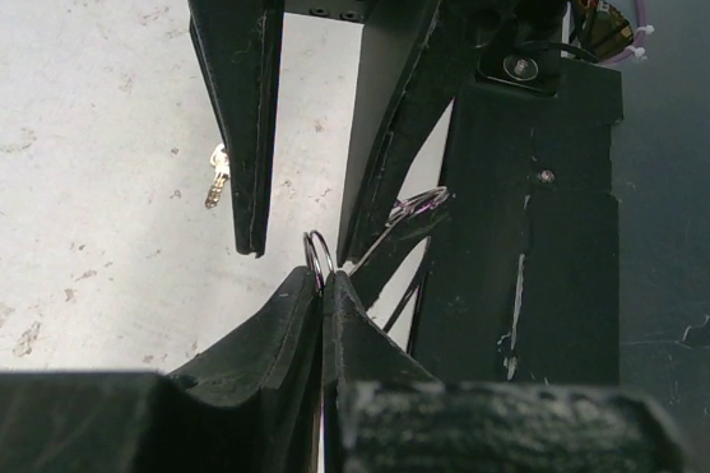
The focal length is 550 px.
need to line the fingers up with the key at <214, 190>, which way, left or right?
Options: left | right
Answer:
left
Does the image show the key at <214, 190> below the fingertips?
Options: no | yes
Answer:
no
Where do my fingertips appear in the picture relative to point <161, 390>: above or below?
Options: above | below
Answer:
above
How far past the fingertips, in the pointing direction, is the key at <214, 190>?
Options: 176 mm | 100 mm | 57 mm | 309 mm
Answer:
176 mm
